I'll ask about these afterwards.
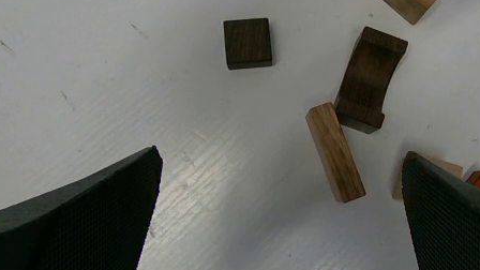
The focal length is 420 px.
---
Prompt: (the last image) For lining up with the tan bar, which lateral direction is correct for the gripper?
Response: right

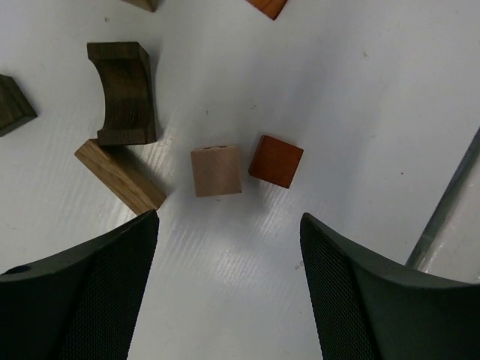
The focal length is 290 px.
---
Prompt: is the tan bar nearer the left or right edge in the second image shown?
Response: left

